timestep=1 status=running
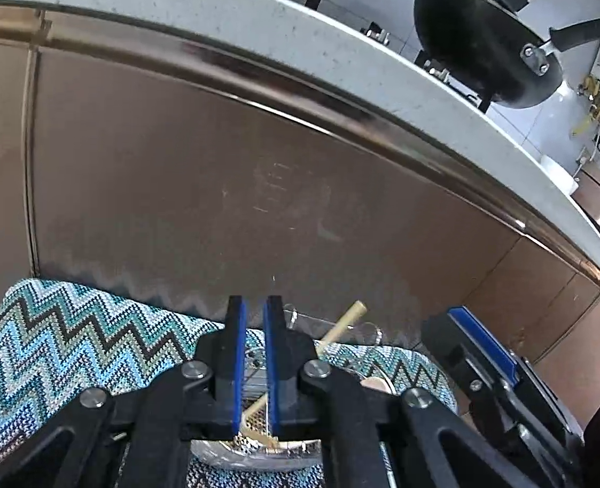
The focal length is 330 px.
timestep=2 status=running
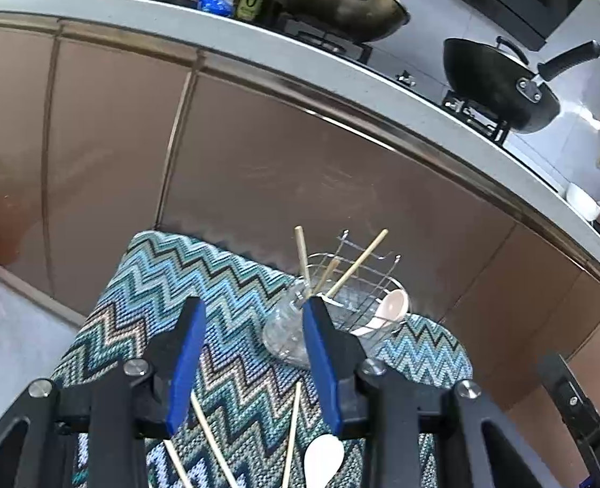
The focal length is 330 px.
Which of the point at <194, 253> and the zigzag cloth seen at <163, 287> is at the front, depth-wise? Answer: the zigzag cloth seen at <163, 287>
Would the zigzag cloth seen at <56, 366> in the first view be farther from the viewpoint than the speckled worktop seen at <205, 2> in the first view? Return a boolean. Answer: true
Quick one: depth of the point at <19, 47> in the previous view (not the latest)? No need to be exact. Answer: ~0.15 metres
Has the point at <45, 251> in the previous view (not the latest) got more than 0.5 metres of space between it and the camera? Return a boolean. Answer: false
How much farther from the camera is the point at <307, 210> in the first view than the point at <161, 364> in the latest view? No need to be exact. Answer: 0.22 metres
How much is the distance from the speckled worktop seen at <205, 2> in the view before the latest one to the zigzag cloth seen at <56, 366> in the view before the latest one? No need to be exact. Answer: ~0.34 metres
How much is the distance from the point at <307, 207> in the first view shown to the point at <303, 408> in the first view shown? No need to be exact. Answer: ~0.23 metres
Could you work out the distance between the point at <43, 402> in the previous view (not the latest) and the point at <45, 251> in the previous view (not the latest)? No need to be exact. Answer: ~0.17 metres
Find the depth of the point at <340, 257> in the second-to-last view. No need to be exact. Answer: ~0.34 metres
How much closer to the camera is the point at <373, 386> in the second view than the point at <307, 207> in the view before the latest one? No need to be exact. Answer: 0.22 metres
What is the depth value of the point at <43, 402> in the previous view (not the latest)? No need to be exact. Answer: ~0.20 metres
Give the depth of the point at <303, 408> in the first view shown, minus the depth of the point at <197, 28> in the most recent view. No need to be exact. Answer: -0.27 metres
